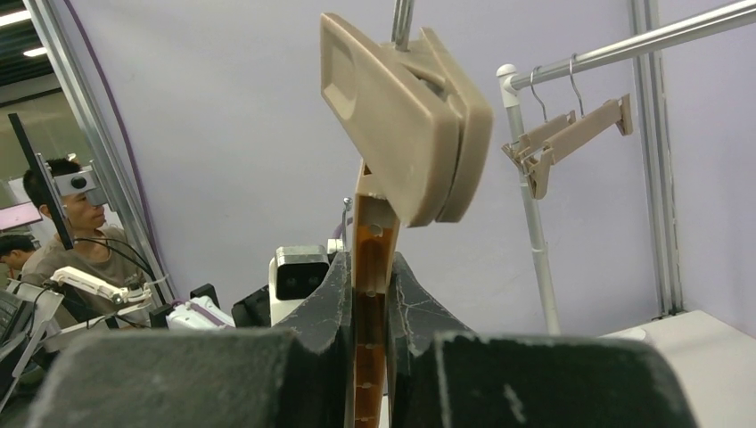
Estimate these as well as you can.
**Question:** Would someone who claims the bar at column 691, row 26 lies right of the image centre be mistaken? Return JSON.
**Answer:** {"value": "no"}

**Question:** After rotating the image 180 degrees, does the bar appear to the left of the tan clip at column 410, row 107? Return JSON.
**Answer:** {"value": "yes"}

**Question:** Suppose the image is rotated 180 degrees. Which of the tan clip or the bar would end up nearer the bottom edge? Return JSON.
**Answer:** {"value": "the bar"}

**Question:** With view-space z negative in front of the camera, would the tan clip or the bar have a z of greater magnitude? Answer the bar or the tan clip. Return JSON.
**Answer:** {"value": "the bar"}

